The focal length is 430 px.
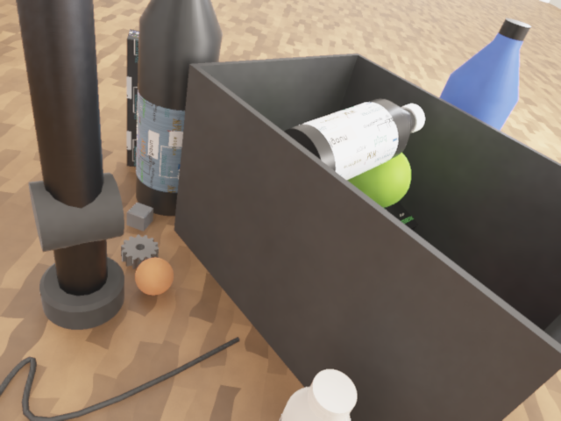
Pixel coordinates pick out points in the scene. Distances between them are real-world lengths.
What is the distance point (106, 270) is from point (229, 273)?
12.6cm

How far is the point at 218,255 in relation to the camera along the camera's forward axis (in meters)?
0.477

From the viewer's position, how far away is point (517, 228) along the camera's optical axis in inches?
18.63

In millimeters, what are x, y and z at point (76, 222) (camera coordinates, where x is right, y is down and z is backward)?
(-163, 9, -340)

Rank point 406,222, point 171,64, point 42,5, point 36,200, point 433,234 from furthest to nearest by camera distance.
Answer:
point 433,234 → point 406,222 → point 171,64 → point 36,200 → point 42,5

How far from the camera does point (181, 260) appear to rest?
51.2 centimetres

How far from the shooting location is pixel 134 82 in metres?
0.553

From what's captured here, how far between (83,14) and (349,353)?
31.5 cm

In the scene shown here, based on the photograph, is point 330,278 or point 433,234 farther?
point 433,234

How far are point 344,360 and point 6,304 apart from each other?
0.329 m

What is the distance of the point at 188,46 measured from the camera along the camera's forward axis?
1.420 feet

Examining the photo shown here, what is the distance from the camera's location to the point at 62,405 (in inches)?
14.03

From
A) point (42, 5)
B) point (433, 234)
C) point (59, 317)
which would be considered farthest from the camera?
point (433, 234)

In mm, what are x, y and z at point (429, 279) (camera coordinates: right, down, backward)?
(96, 44, -273)

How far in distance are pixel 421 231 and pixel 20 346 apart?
472 millimetres

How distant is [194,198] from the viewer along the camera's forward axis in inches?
19.05

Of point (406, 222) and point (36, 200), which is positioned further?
point (406, 222)

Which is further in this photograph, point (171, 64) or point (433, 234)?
point (433, 234)

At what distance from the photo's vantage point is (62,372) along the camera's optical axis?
1.239 ft

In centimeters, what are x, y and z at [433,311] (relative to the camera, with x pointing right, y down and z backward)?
(10.0, 6.6, -27.8)

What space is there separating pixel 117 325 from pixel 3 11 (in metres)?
0.929

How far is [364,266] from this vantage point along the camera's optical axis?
314mm

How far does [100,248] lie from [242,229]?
132 mm
